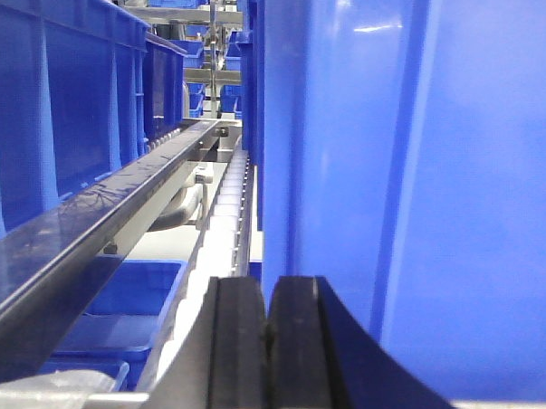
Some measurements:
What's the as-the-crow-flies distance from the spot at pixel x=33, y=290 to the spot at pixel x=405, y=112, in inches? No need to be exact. 7
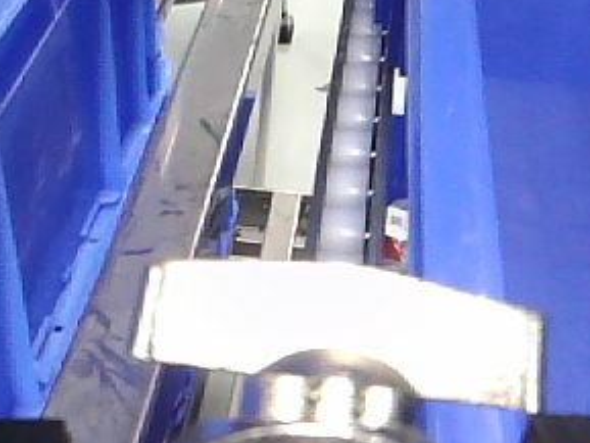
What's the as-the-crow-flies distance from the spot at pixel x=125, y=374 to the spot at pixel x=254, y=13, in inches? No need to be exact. 12
